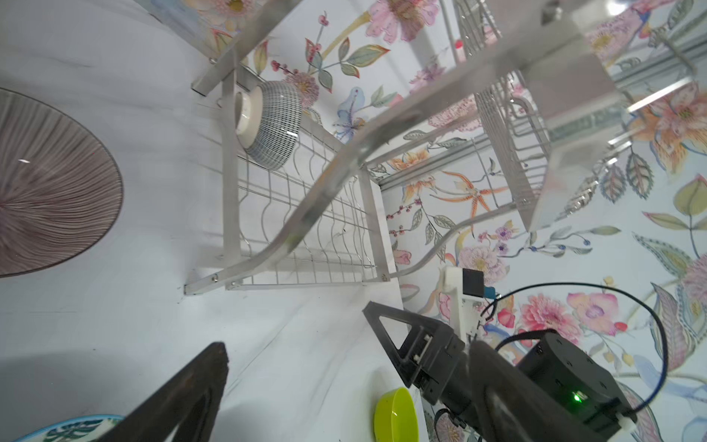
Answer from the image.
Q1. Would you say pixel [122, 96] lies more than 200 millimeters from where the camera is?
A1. yes

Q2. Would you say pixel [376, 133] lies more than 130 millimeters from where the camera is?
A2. yes

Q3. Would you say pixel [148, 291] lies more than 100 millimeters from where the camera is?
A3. yes

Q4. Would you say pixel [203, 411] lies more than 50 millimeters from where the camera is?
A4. yes

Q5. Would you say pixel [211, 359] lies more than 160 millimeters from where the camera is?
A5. no

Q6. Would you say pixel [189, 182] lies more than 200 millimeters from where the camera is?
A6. yes

